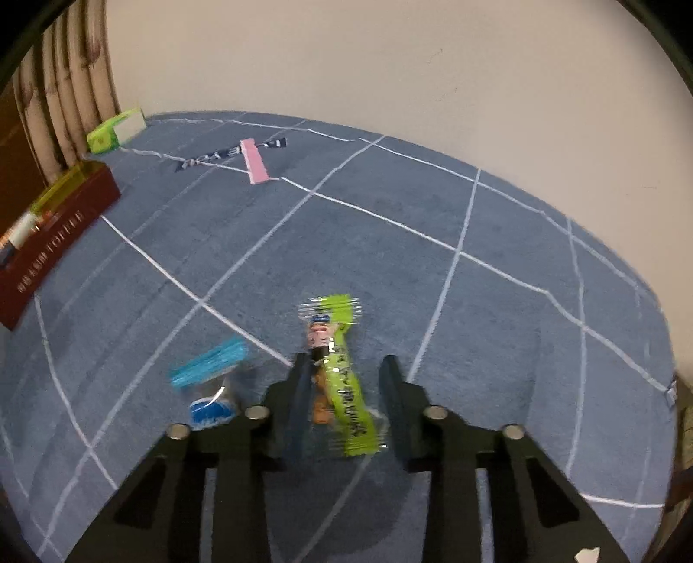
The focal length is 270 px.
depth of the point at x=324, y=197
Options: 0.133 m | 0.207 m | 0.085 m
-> 0.207 m
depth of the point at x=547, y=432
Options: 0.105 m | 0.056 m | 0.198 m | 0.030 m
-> 0.105 m
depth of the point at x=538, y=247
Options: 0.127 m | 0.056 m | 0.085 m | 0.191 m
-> 0.191 m
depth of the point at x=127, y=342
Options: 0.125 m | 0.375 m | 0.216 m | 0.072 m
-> 0.125 m
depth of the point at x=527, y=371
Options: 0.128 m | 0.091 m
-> 0.128 m
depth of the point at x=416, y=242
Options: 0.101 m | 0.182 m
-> 0.182 m
